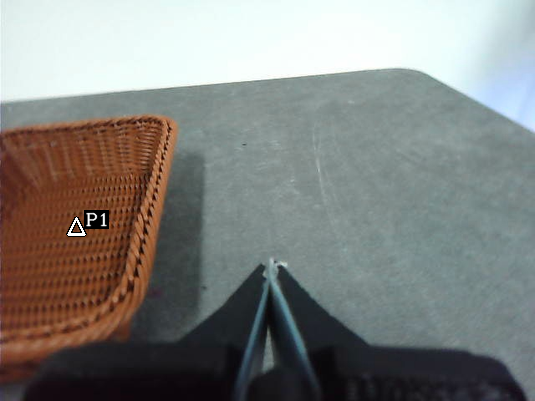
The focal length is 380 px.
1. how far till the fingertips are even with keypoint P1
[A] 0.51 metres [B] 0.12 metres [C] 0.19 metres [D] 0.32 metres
C
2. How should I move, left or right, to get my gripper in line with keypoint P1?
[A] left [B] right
A
